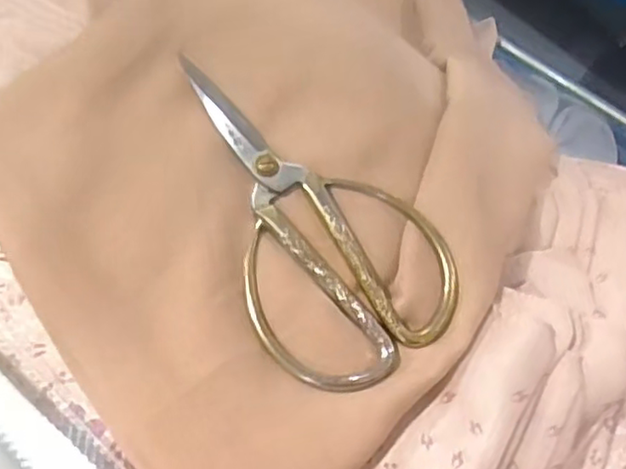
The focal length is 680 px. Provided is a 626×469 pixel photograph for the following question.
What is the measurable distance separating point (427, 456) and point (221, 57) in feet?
0.62

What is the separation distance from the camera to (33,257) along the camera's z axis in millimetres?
263

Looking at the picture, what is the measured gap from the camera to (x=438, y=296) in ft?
0.93

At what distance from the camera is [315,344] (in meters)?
0.27

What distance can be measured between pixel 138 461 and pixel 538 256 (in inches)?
8.30

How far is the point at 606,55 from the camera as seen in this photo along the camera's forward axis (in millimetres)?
858

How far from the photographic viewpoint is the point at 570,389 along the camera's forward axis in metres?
0.27

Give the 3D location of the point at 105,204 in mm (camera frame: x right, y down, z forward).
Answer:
(-84, -12, 277)

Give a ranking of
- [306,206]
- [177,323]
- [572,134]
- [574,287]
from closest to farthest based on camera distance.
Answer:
[177,323] → [306,206] → [574,287] → [572,134]

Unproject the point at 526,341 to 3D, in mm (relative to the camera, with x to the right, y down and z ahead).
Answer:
(86, 43, 272)

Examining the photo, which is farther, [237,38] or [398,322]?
[237,38]

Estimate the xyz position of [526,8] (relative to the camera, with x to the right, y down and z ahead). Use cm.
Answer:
(27.2, -28.9, 86.6)

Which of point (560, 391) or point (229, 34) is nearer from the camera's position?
point (560, 391)

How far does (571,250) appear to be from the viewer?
1.123 feet

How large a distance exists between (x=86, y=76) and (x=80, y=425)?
151 mm

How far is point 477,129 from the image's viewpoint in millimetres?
323

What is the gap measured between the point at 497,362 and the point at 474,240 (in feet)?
0.18

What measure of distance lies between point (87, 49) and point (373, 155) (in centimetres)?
14.0

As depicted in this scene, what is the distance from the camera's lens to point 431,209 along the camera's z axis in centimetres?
29.8

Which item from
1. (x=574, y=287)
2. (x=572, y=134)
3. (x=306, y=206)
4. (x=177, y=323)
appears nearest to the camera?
(x=177, y=323)

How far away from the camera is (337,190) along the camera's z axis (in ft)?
0.96

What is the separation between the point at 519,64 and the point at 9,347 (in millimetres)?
429

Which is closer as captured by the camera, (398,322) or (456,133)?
(398,322)
